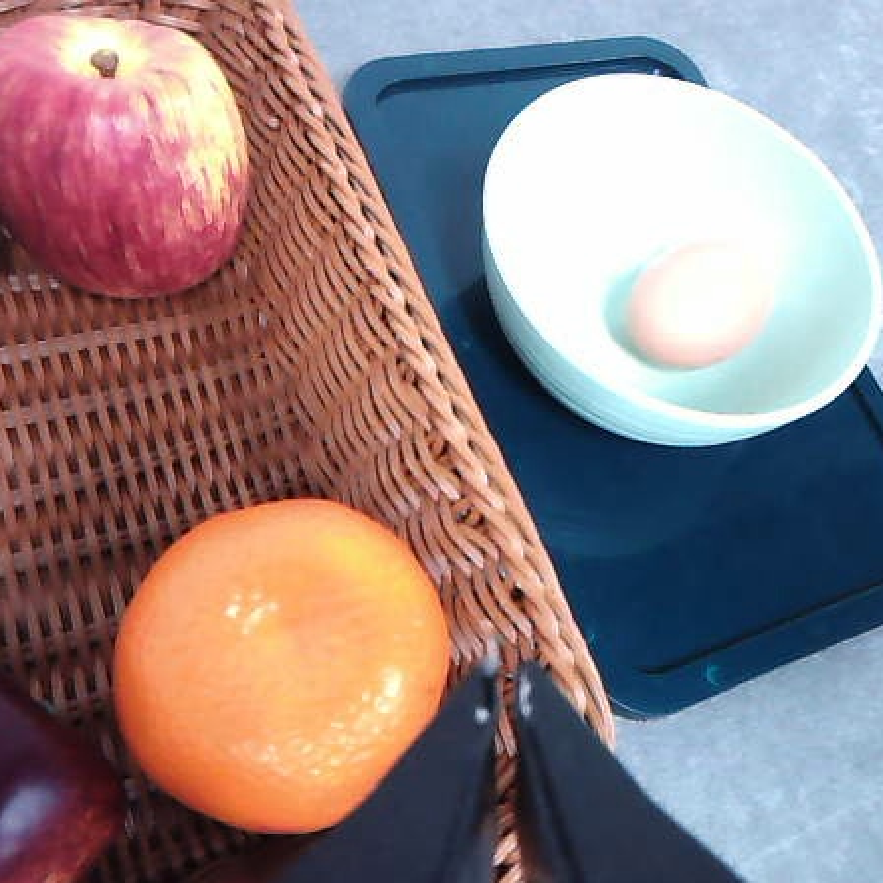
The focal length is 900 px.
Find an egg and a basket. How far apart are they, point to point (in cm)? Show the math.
Egg: at (697, 305), depth ≈ 31.5 cm
Basket: at (50, 430), depth ≈ 26.4 cm
Difference in the image plane ≈ 20.5 cm
Depth difference = 31.5 - 26.4 = 5.1 cm
Distance = √(difference in the image plane² + depth difference²) = √(20.5² + 5.1²) = 21.1 cm
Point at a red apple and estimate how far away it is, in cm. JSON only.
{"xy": [107, 127], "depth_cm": 22.6}
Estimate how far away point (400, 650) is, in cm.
20.0
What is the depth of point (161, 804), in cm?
22.9
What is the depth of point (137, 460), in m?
0.26
